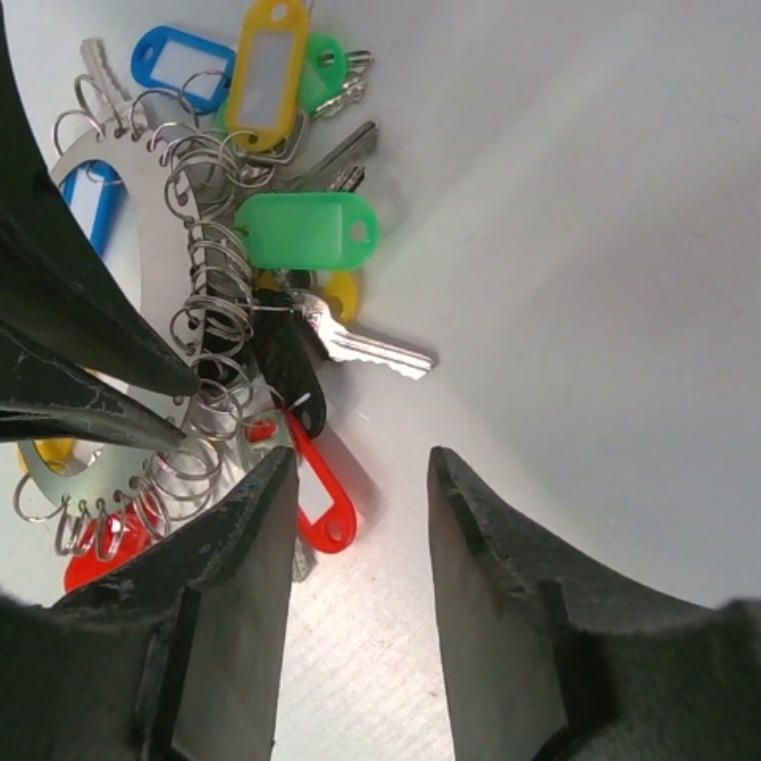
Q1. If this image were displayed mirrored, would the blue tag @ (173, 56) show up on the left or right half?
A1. right

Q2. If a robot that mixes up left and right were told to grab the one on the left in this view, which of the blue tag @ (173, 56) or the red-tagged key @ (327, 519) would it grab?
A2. the red-tagged key

